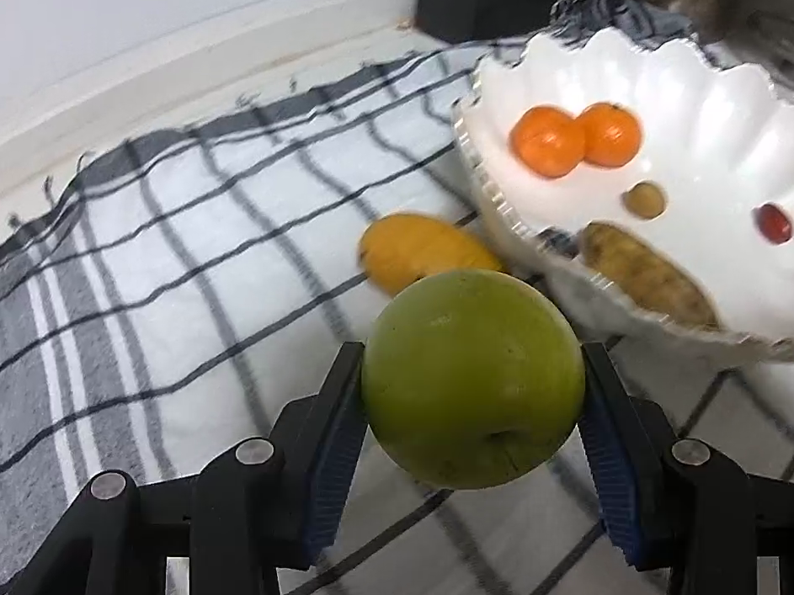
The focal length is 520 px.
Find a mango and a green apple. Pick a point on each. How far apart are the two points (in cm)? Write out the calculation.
Mango: pixel (423, 251), depth ≈ 24.8 cm
Green apple: pixel (472, 379), depth ≈ 9.1 cm
Offset across the image ≈ 2.8 cm
Depth offset = 24.8 − 9.1 = 15.7 cm
Total distance = √(offset across the image² + depth offset²) = √(2.8² + 15.7²) = 15.9 cm
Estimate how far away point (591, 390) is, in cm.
10.1
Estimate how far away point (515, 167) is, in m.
0.319
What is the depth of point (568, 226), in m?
0.301
